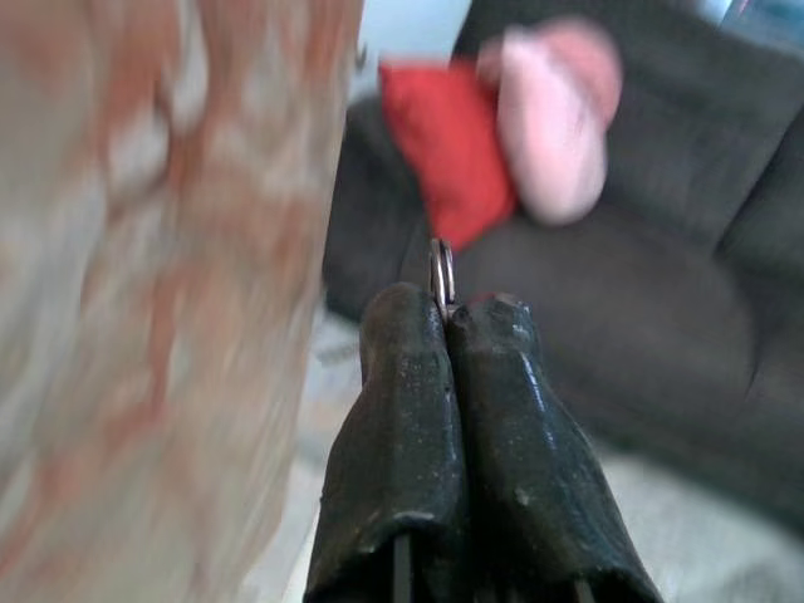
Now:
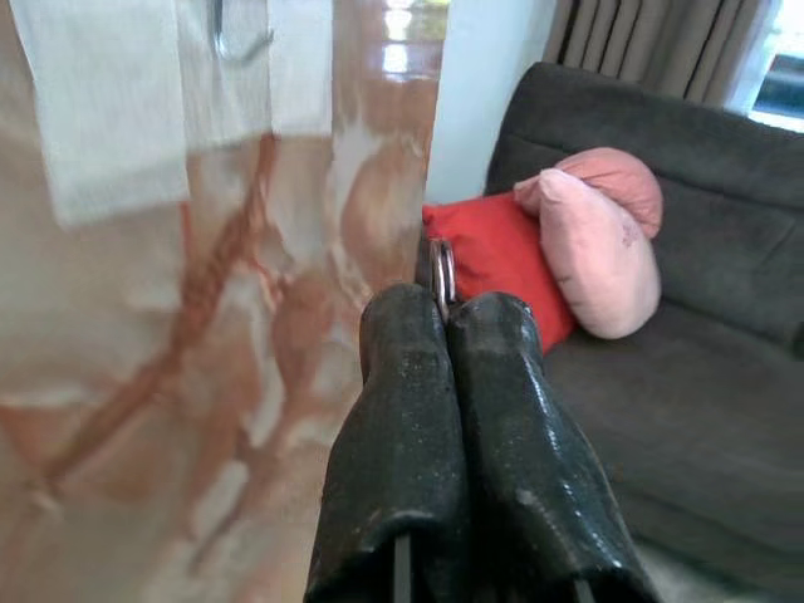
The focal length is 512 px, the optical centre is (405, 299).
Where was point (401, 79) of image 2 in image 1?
out of view
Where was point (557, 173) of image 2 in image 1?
[521, 52]
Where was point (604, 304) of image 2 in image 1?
[551, 187]
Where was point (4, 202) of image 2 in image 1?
out of view
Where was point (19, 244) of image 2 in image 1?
out of view
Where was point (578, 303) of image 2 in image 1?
[524, 185]
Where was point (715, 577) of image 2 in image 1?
[616, 447]
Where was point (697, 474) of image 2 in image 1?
[615, 352]
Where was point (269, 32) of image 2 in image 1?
out of view
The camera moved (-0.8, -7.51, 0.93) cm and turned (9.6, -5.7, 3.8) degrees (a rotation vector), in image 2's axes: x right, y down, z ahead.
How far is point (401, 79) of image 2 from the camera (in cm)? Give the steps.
Same point in image 1: out of view, so can't triangulate
Depth: about 22.2 cm
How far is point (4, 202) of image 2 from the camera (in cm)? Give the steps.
Same point in image 1: out of view, so can't triangulate
Depth: about 8.9 cm
